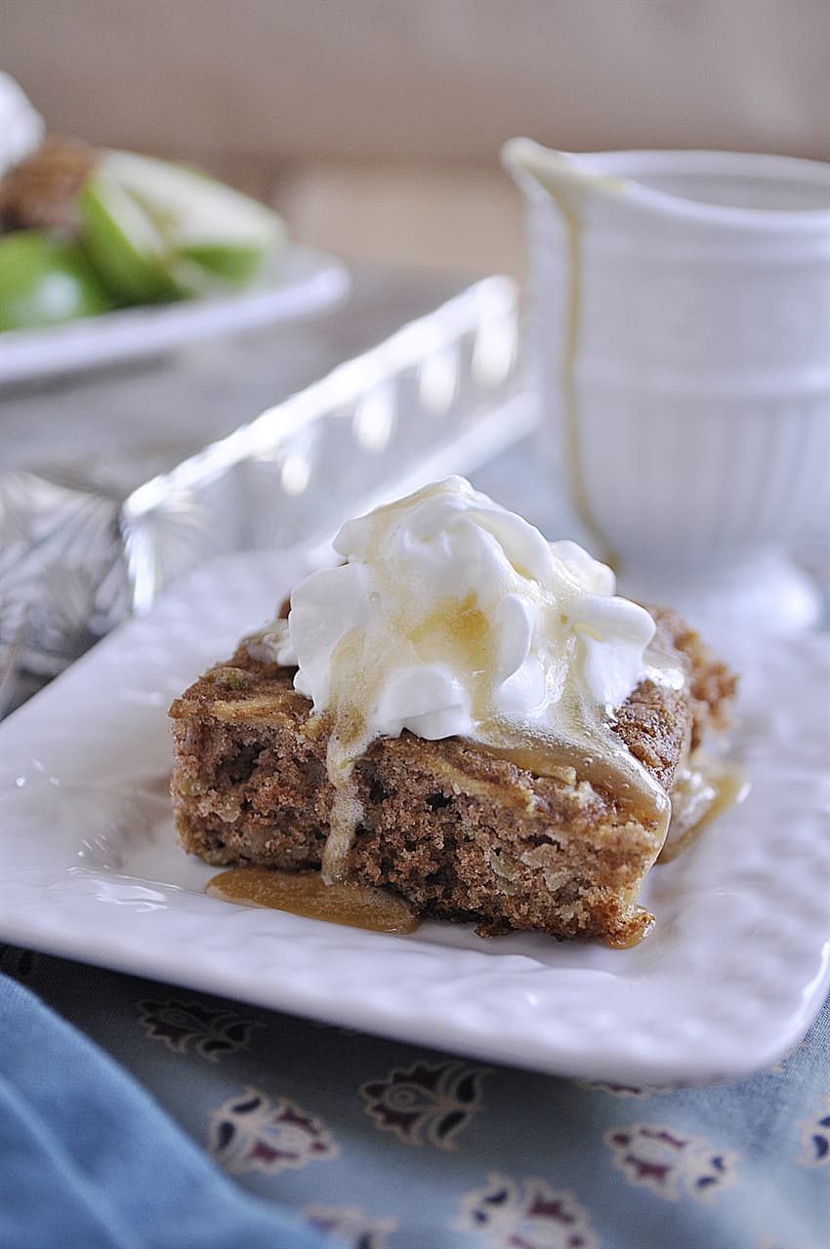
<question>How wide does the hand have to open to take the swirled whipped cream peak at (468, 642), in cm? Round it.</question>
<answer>~5 centimeters</answer>
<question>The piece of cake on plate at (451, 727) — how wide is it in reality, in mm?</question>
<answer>~65 millimeters</answer>
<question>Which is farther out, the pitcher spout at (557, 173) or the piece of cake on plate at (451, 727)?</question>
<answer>the pitcher spout</answer>
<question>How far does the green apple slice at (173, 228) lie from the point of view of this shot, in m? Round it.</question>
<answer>~0.56 meters</answer>
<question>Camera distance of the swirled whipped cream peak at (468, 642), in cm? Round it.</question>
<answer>~30 centimeters</answer>
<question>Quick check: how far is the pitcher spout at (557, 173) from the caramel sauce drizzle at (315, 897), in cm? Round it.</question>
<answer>~16 centimeters</answer>
